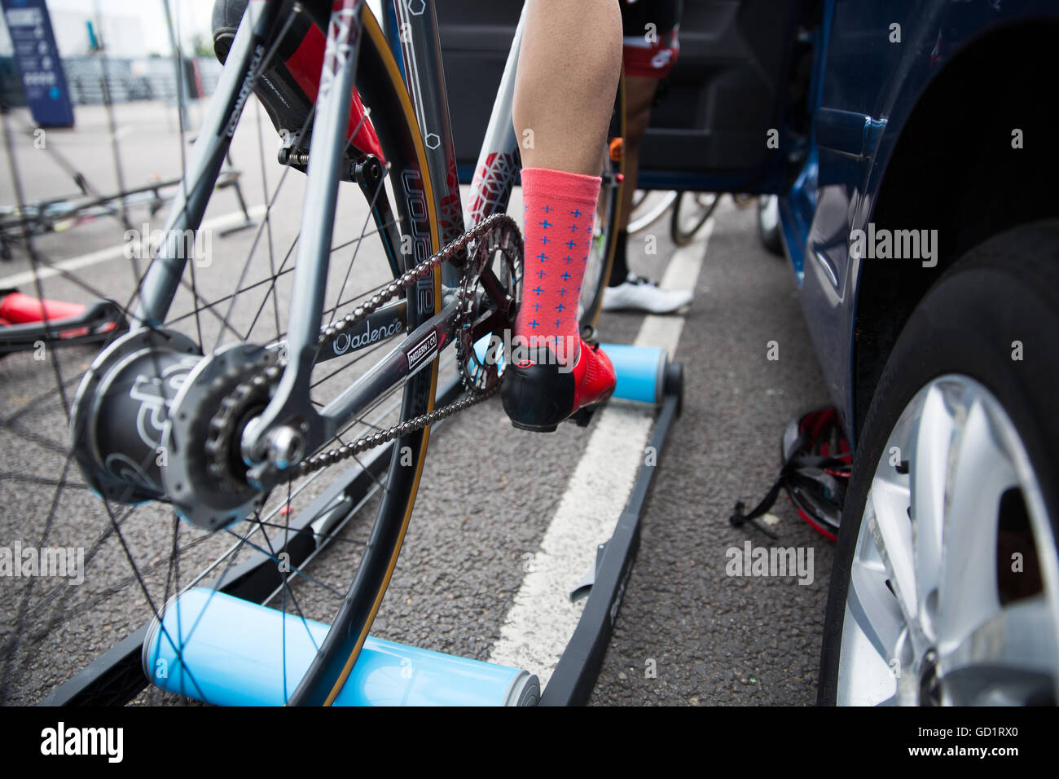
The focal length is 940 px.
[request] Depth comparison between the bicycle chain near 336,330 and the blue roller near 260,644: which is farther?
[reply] blue roller
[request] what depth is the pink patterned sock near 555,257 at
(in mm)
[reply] 910
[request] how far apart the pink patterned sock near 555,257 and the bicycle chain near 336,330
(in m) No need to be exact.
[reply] 0.27
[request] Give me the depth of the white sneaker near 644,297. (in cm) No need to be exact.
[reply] 195
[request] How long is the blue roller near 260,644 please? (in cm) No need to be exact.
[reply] 36
